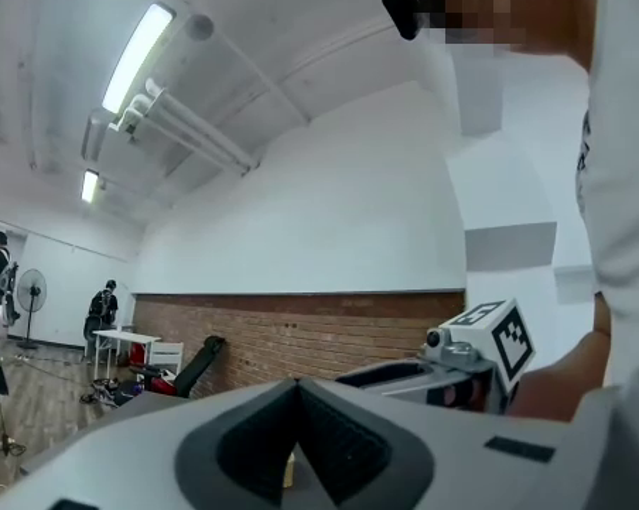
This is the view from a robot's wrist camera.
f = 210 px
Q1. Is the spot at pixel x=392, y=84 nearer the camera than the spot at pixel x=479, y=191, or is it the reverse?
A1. The spot at pixel x=479, y=191

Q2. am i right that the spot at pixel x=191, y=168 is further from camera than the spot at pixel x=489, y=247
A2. Yep

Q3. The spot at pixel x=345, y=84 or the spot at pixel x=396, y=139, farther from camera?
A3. The spot at pixel x=345, y=84

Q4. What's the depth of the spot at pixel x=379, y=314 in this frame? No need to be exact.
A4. 1.2 metres

